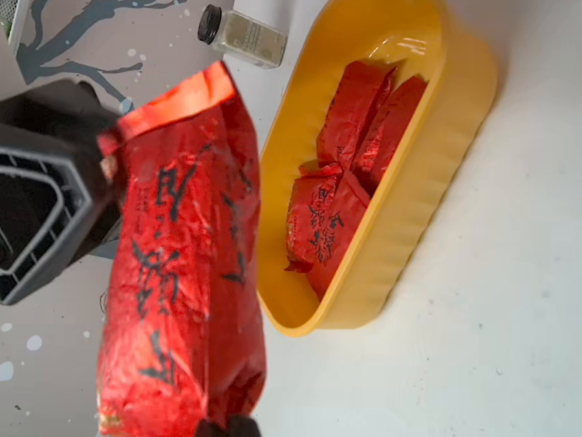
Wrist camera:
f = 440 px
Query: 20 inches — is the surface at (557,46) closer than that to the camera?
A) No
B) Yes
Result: B
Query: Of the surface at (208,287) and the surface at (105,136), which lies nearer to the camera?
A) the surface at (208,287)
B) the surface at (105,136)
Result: A
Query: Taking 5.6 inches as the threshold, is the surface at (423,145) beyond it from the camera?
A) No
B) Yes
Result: B
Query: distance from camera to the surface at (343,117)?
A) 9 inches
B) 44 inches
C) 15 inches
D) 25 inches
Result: C
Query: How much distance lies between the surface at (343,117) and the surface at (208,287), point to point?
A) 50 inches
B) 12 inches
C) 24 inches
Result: B
